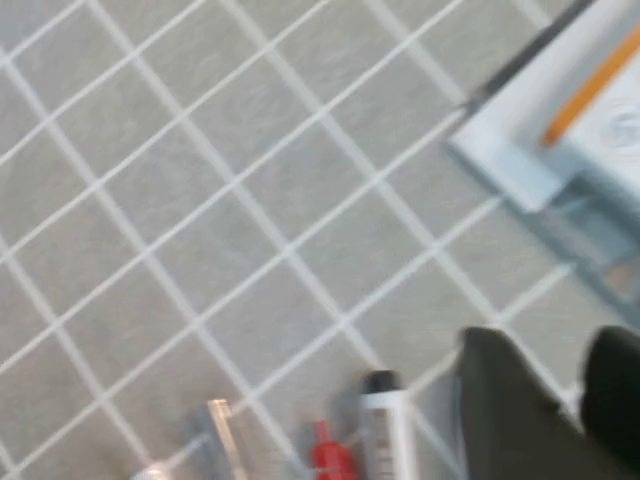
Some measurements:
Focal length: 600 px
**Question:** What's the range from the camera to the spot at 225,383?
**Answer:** It's 251 millimeters away.

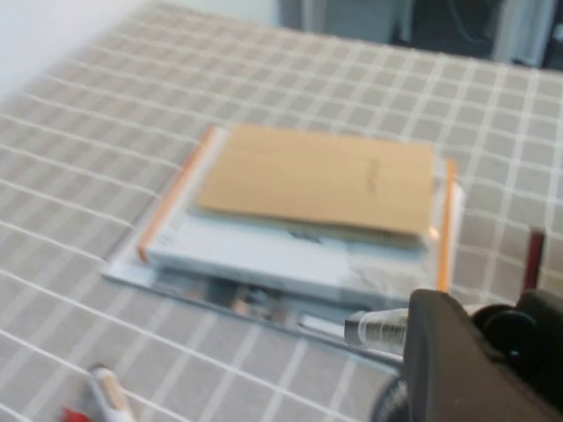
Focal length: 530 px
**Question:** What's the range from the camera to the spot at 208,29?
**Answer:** It's 841 millimeters away.

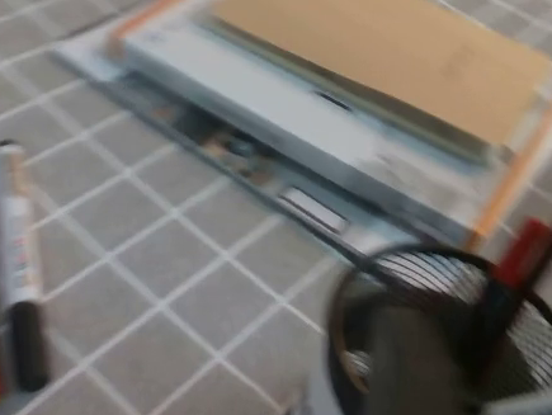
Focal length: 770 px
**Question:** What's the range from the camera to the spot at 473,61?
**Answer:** It's 518 millimeters away.

